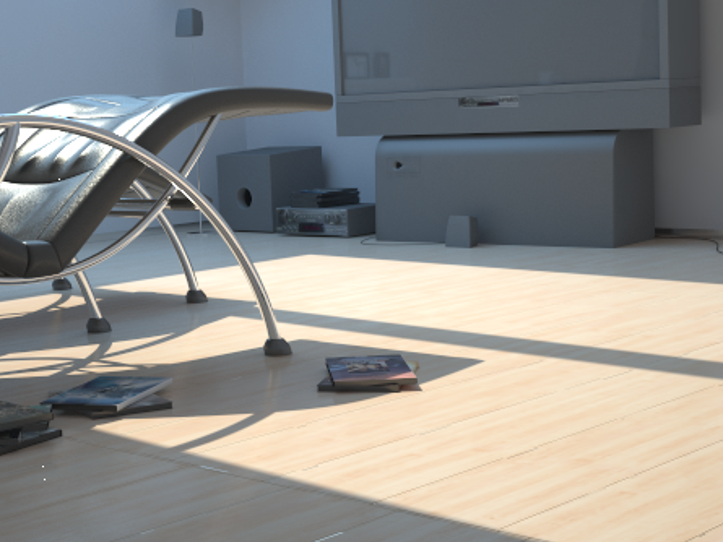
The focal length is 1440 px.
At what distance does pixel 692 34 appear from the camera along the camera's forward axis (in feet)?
20.0

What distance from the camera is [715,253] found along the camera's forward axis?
18.9 ft

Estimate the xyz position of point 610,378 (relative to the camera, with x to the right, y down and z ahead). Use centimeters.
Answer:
(57, 25, 337)

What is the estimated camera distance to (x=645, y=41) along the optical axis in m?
5.98

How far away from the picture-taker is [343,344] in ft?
13.0

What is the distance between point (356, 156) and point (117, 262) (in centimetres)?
176

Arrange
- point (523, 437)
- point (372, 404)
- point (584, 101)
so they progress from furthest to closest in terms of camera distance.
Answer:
point (584, 101), point (372, 404), point (523, 437)

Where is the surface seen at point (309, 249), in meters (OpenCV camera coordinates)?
(-0.24, -0.10, 6.57)

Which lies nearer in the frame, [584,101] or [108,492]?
[108,492]

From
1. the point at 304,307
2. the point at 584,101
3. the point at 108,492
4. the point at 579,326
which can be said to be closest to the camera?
the point at 108,492

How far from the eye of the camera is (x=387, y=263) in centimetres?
587

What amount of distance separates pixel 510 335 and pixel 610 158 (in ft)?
7.38

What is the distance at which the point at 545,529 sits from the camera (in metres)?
2.23

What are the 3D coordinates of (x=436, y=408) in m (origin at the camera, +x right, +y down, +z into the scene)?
(0.16, 0.29, 3.12)

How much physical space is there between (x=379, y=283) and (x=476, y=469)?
2684 millimetres

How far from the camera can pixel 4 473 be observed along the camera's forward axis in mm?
2659

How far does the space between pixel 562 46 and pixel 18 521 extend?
434 cm

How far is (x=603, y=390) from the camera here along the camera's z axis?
3.25 meters

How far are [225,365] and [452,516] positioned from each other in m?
1.48

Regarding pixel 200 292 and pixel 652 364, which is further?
pixel 200 292

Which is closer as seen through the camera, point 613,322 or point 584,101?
point 613,322

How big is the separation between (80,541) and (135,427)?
0.79 meters

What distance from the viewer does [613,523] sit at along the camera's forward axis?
7.40ft
